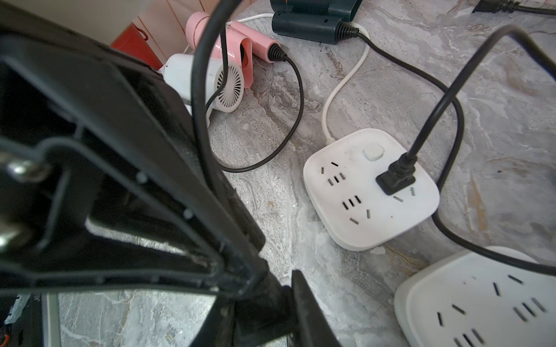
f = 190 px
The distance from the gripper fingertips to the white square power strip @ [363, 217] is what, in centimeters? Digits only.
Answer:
11
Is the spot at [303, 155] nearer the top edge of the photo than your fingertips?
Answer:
yes
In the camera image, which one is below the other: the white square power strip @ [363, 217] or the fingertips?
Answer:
the fingertips
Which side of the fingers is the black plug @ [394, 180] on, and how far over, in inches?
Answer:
right: 4
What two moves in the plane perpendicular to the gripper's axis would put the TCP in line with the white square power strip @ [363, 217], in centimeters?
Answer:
right: 8, then down: 2
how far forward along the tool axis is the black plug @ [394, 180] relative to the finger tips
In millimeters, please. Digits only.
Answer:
77
